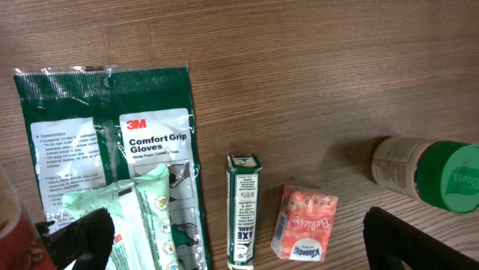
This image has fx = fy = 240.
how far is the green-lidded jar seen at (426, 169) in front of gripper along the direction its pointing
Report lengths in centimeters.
Estimated 11.8 cm.
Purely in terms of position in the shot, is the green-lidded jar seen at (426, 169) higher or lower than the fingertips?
The green-lidded jar seen at (426, 169) is higher in the shot.
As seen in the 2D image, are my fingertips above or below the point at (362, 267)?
In the 2D image, the fingertips are above the point at (362, 267).
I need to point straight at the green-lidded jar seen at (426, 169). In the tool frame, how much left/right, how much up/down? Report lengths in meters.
It's 0.175 m to the right and 0.055 m down.
